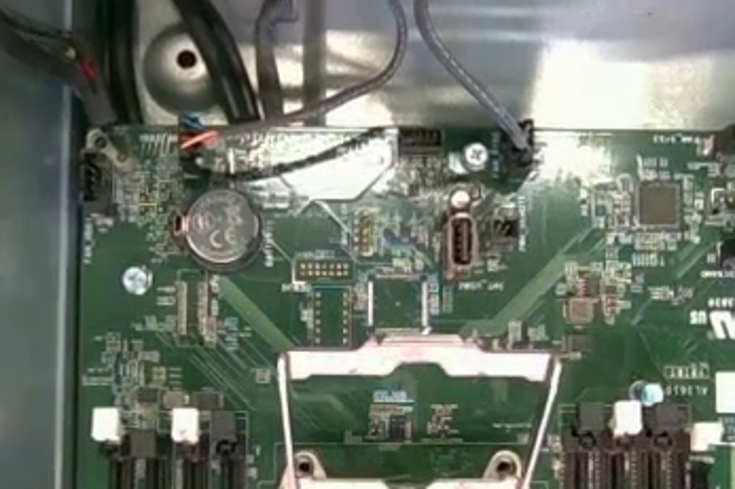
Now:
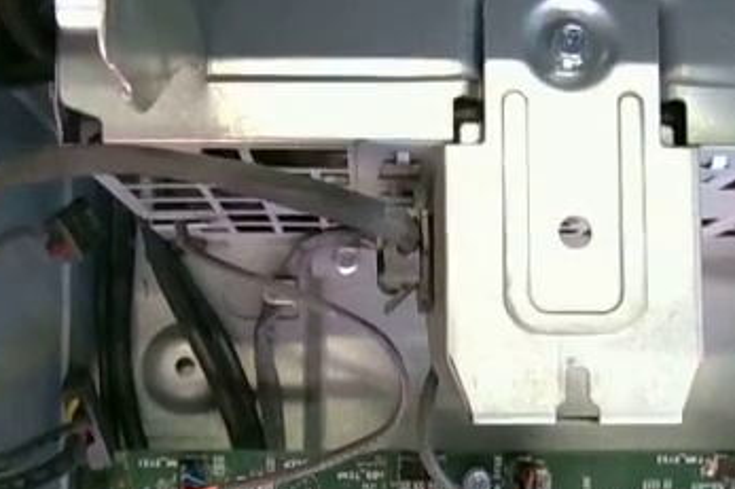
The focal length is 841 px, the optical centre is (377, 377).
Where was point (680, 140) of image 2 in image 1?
out of view
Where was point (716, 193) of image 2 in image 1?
out of view
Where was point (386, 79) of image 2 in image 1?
out of view
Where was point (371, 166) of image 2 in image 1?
out of view
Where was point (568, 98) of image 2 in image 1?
out of view
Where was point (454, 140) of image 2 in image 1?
out of view
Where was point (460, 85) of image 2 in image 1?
out of view
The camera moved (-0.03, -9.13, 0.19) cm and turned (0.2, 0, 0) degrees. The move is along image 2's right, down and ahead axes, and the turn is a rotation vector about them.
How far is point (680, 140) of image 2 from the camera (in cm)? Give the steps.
Match in image 1: out of view, so can't triangulate
Depth by eye: about 16.2 cm
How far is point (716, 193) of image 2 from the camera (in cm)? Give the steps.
Match in image 1: out of view, so can't triangulate
Depth by eye: about 19.5 cm
